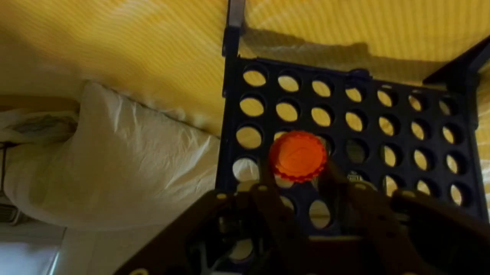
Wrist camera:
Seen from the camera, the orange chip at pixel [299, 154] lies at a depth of 15 centimeters.
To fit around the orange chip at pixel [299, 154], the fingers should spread 3 centimeters.
